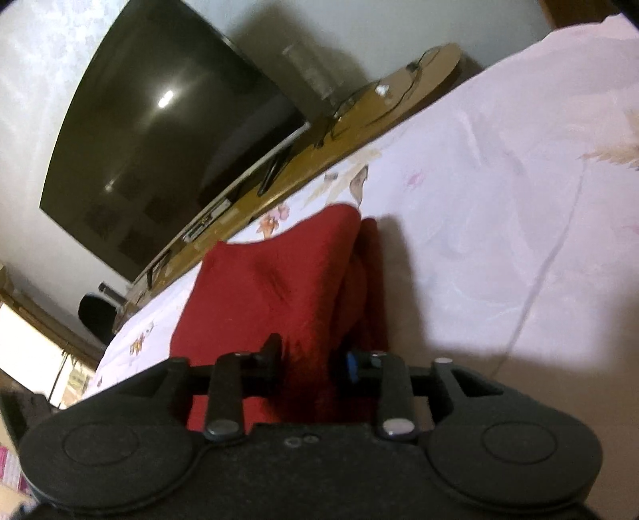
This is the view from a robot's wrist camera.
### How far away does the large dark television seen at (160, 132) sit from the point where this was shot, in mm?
roughly 764 mm

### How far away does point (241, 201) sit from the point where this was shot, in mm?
roughly 960 mm

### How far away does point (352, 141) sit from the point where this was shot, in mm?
roughly 639 mm

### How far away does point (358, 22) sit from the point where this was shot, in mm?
roughly 698 mm

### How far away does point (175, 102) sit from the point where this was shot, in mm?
roughly 695 mm

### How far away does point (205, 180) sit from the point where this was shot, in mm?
roughly 899 mm

